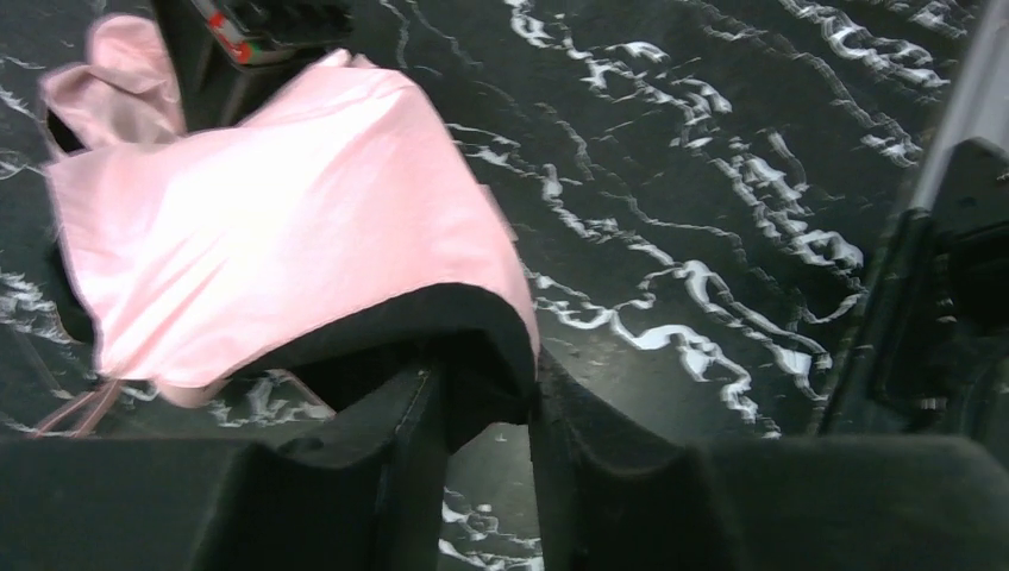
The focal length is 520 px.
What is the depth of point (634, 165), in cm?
31.1
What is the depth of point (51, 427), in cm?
24.3
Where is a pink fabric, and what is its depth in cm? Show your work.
Pixel: (250, 228)
Edge pixels: (61, 225), (464, 162)
Span in pixels = √((464 - 61)² + (225 - 162)²) = 408 px
True span ≈ 14.5 cm
Distance from the camera = focal length · true span / span in pixels = 520 · 14.5 / 408 = 18.5 cm
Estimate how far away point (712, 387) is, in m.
0.29
